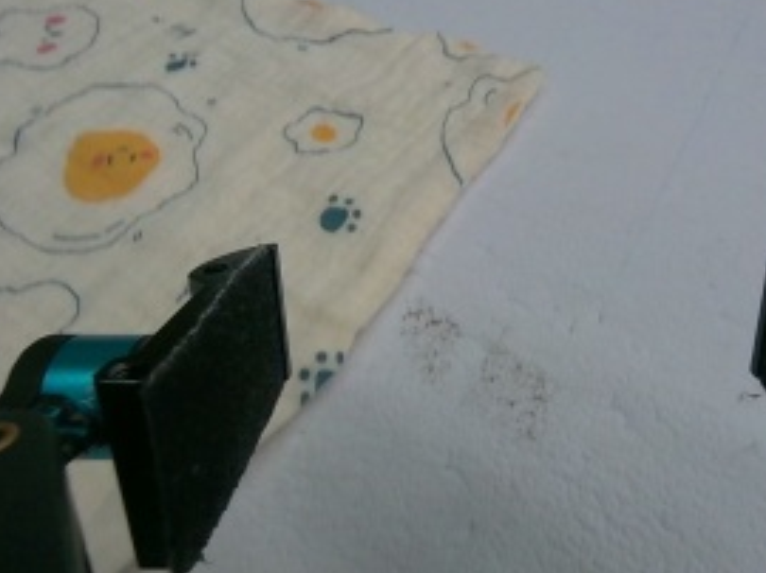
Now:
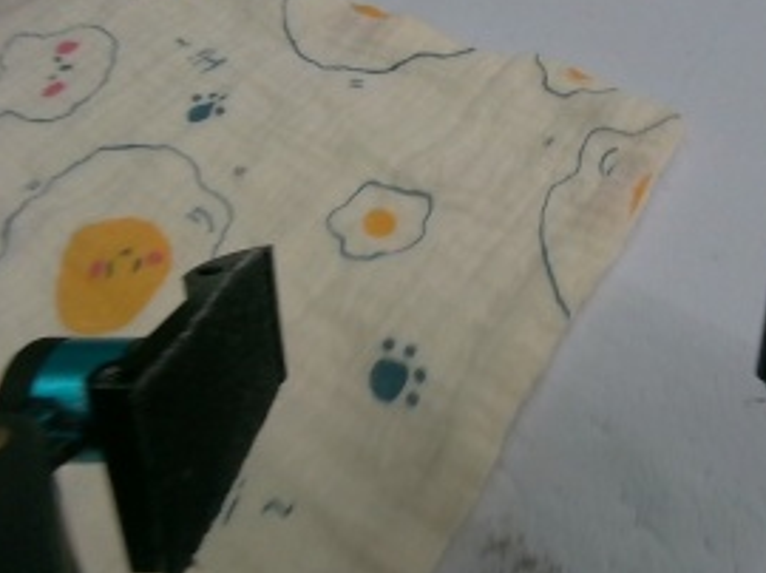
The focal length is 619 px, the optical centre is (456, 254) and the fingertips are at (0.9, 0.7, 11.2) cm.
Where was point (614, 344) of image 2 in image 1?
[495, 201]
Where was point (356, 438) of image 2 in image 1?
[311, 253]
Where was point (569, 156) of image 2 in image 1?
[462, 93]
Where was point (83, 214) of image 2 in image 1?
[83, 127]
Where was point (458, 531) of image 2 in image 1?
[386, 304]
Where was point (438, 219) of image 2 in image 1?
[367, 130]
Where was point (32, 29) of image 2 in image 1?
[21, 6]
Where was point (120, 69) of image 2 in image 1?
[105, 35]
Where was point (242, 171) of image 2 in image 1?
[214, 102]
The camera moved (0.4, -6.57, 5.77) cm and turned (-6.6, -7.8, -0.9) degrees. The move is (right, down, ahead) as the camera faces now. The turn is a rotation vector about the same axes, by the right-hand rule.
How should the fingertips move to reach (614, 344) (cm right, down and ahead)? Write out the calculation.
Match in image 1: (495, 201)
Lens distortion: small
Without the rotation = (495, 201) rotated by (6.6, 7.8, 0.9) degrees = (584, 128)
Shift in y = 128 − 344 = -216 px
Pixels from centre = 128 − 254 = -126 px
Depth = (focal length × move down − pixels from centre × move ahead) ÷ shift = (619 × (-6.57) − (-126) × 5.77) ÷ (-216) = (-4066.83 − (-727.02)) ÷ (-216) = -3339.81 ÷ (-216) = 15.5 cm
Right of the camera = (x − centre x) × depth ÷ focal length = (614 − 456) × 15.5 ÷ 619 = 4.0 cm
Down from the camera = (y − centre y) × depth ÷ focal length = (344 − 254) × 15.5 ÷ 619 = 2.3 cm
Offset = (right, down, depth) − fingertips = (4.0, 2.3, 15.5) − (0.9, 0.7, 11.2) = (3.1, 1.6, 4.3) cm
Between the fingers? no
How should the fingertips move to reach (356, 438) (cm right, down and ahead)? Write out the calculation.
Match in image 1: (311, 253)
Lens distortion: small
Without the rotation = (311, 253) rotated by (6.6, 7.8, 0.9) degrees = (398, 180)
Shift in y = 180 − 438 = -258 px
Pixels from centre = 180 − 254 = -74 px
Depth = (focal length × move down − pixels from centre × move ahead) ÷ shift = (619 × (-6.57) − (-74) × 5.77) ÷ (-258) = (-4066.83 − (-426.98)) ÷ (-258) = -3639.85 ÷ (-258) = 14.1 cm
Right of the camera = (x − centre x) × depth ÷ focal length = (356 − 456) × 14.1 ÷ 619 = -2.3 cm
Down from the camera = (y − centre y) × depth ÷ focal length = (438 − 254) × 14.1 ÷ 619 = 4.2 cm
Offset = (right, down, depth) − fingertips = (-2.3, 4.2, 14.1) − (0.9, 0.7, 11.2) = (-3.2, 3.5, 2.9) cm
Between the fingers? no
